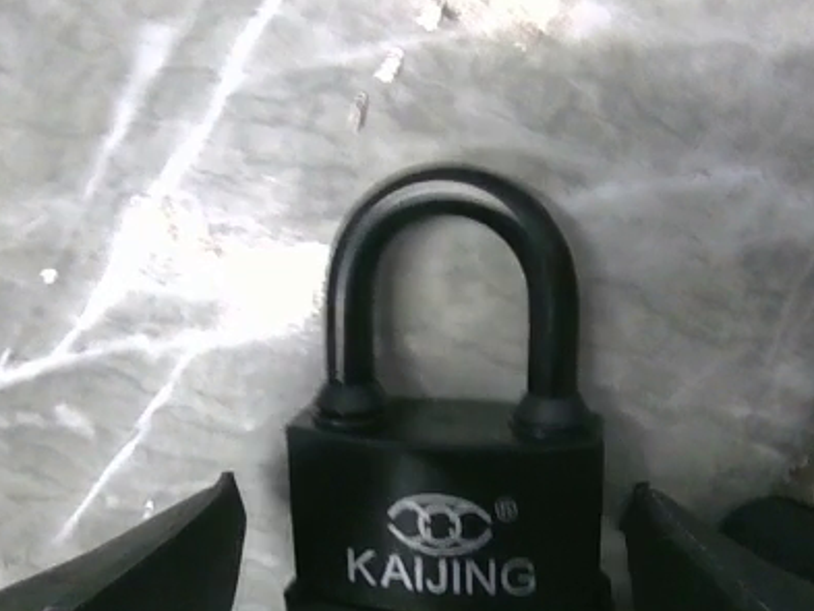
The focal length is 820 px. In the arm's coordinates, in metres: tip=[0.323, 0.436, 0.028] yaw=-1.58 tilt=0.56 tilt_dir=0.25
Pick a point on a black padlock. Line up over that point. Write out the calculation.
Black padlock: pixel (448, 587)
Where the gripper would land: (431, 502)
Error right in the image ≈ 0.006 m
Error up in the image ≈ -0.006 m
Image right, in the arm's axes = (cos(yaw), sin(yaw)) = (cos(-1.58), sin(-1.58)) = (-0.009, -1.000)
Image up, in the arm's axes = (-sin(yaw), cos(yaw)) = (1.000, -0.009)
Move = error right × image right + error up × image up = 0.006 × (-0.009, -1.000) + (-0.006) × (1.000, -0.009) = (-0.006, -0.006) m
New position = tip + move = (0.323, 0.436) + (-0.006, -0.006) = (0.317, 0.430) m
Length of the move = √((-0.006)² + (-0.006)²) = 0.008 m
Already lined up (within 0.02 m)? 0.008 < 0.02, so yes
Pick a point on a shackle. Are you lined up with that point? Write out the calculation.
Shackle: pixel (438, 189)
Where the gripper would land: (431, 502)
Error right in the image ≈ 0.002 m
Error up in the image ≈ 0.056 m
Image right, in the arm's axes = (cos(yaw), sin(yaw)) = (cos(-1.58), sin(-1.58)) = (-0.009, -1.000)
Image up, in the arm's axes = (-sin(yaw), cos(yaw)) = (1.000, -0.009)
Move = error right × image right + error up × image up = 0.002 × (-0.009, -1.000) + 0.056 × (1.000, -0.009) = (0.056, -0.003) m
New position = tip + move = (0.323, 0.436) + (0.056, -0.003) = (0.379, 0.433) m
Length of the move = √(0.056² + (-0.003)²) = 0.056 m
Lined up (within 0.02 m)? 0.056 ≥ 0.02, so no
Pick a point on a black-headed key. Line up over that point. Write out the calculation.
Black-headed key: pixel (798, 529)
Where the gripper would land: (431, 502)
Error right in the image ≈ 0.065 m
Error up in the image ≈ 0.000 m
Image right, in the arm's axes = (cos(yaw), sin(yaw)) = (cos(-1.58), sin(-1.58)) = (-0.009, -1.000)
Image up, in the arm's axes = (-sin(yaw), cos(yaw)) = (1.000, -0.009)
Move = error right × image right + error up × image up = 0.065 × (-0.009, -1.000) + 0.000 × (1.000, -0.009) = (-0.001, -0.065) m
New position = tip + move = (0.323, 0.436) + (-0.001, -0.065) = (0.322, 0.371) m
Length of the move = √((-0.001)² + (-0.065)²) = 0.065 m
Already lined up (within 0.02 m)? 0.065 ≥ 0.02, so no
